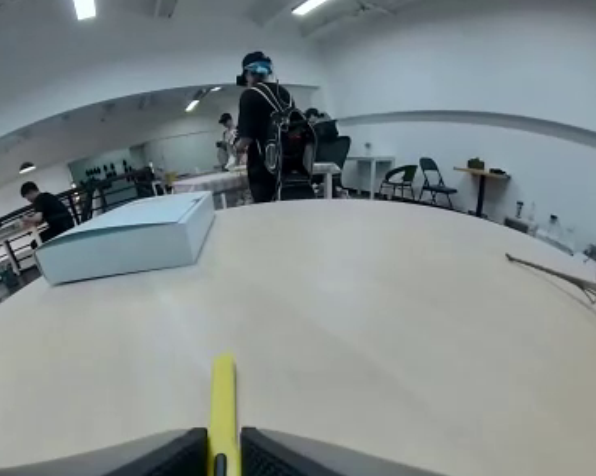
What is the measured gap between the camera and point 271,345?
163 millimetres

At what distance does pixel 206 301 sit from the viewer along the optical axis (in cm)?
21.9

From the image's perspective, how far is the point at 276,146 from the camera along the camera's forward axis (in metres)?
1.506

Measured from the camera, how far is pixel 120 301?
0.214 meters

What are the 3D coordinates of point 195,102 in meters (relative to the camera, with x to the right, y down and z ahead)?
(-2.219, -3.370, 5.468)

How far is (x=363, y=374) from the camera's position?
14.1 cm

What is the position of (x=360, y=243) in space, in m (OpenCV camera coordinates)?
(0.092, 0.007, 0.377)

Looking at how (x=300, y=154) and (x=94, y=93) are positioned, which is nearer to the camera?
(x=300, y=154)

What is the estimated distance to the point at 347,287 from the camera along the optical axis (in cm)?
24.9

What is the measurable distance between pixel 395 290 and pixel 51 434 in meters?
0.308

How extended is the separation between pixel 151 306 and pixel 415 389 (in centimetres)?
23.5

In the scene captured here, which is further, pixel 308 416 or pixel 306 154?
pixel 306 154

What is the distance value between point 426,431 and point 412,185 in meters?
4.833

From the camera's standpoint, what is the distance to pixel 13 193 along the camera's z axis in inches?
140.40

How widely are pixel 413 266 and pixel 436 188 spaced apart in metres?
4.045

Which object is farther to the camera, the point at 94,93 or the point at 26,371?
the point at 94,93

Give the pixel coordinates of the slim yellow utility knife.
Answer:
[221,403]

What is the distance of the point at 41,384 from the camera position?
0.094 m
